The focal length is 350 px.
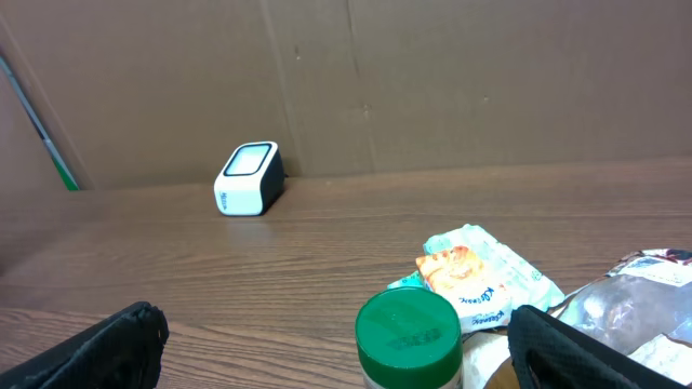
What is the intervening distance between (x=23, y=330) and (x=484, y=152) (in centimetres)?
68.3

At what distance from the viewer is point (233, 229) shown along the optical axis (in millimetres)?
551

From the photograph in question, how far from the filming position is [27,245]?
64.4 centimetres

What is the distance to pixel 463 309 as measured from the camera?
263 millimetres

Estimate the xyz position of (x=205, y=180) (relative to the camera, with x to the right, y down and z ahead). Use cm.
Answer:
(-31.1, -2.7, 79.5)

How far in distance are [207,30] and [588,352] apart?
70.6 cm

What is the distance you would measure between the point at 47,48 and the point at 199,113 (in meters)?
0.394

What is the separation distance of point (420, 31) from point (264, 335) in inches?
18.39

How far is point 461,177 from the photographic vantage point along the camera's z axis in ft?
1.857

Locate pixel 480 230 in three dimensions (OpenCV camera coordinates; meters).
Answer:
(0.148, 0.041, 0.375)

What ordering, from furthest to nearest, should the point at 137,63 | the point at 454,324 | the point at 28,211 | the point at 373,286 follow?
the point at 28,211, the point at 137,63, the point at 373,286, the point at 454,324

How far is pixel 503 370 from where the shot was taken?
23.8 cm

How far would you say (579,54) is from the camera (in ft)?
1.588

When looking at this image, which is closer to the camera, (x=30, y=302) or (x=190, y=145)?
(x=30, y=302)

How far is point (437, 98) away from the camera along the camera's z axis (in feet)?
1.852

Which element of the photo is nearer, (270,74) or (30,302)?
(30,302)

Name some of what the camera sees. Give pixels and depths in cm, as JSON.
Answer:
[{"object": "cardboard wall", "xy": [454, 75], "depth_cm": 54.1}, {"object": "jar", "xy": [409, 331], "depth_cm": 21.1}]

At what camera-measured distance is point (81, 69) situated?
2.506ft
